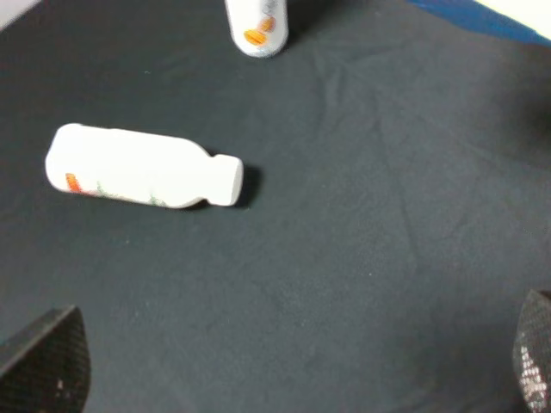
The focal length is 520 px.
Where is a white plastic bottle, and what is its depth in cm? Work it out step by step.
Pixel: (117, 163)
Edges: (47, 153), (241, 183)
Span in pixels = √((241 - 47)² + (183 - 153)²) = 196 px
True span ≈ 15.6 cm
Depth = focal length · true span / span in pixels = 520 · 15.6 / 196 = 41.4 cm
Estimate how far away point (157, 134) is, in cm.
47.9
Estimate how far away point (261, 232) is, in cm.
43.7
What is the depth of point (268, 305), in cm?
41.4
